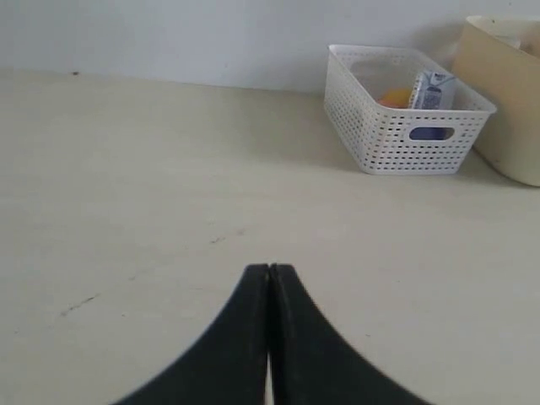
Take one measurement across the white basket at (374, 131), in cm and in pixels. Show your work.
Physical span ≈ 21.9 cm
Opposite edges: (325, 107), (488, 115)
Span in pixels = sqrt((488 - 325)^2 + (115 - 107)^2) = 163 px
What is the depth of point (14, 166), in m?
0.436
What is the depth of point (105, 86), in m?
0.618
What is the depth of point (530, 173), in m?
0.496
